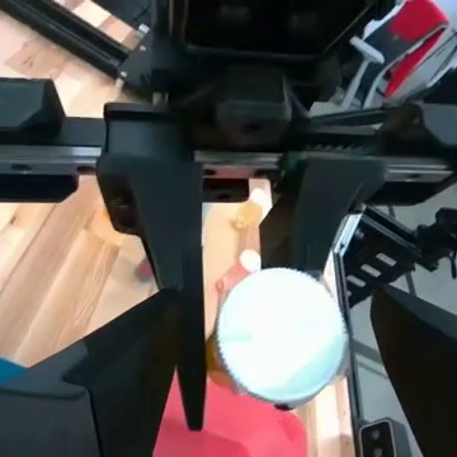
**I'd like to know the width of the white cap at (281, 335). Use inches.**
1.0 in

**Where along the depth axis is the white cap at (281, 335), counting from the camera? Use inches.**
3.2 in

